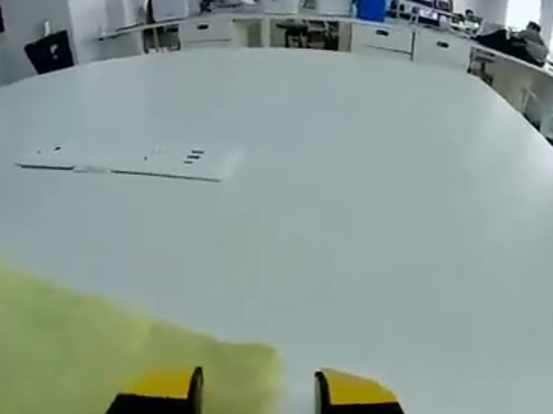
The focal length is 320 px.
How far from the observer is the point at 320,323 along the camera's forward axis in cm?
15.9

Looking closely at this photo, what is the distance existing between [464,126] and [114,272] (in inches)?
17.43

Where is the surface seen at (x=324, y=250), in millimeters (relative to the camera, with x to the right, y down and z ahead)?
(31, 28, 201)

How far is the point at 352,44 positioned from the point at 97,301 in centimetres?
203.9

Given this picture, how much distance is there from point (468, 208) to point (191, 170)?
0.805ft

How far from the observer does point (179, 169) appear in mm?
282

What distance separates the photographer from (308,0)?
192.9 centimetres

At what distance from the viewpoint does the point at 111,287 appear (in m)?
0.174

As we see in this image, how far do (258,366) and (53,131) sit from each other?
1.506 ft

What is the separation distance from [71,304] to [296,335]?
13.4 cm

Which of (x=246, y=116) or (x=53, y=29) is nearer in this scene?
(x=246, y=116)

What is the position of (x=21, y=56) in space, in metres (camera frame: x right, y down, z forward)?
(-2.220, -1.386, 1.925)

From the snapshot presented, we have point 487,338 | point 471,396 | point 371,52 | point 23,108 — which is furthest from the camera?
point 371,52

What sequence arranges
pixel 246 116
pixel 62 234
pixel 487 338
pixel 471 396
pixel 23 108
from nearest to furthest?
pixel 471 396, pixel 487 338, pixel 62 234, pixel 246 116, pixel 23 108

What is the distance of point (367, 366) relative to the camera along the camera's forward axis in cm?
13.8

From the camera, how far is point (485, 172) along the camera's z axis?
28.5cm

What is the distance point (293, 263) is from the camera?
19.3 cm

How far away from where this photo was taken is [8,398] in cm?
10.1

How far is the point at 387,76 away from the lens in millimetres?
551

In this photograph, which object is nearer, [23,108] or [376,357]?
[376,357]

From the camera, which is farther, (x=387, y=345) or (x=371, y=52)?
(x=371, y=52)

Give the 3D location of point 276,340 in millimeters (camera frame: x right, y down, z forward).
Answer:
(1, 67, 151)

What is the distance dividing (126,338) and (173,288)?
4.2 centimetres
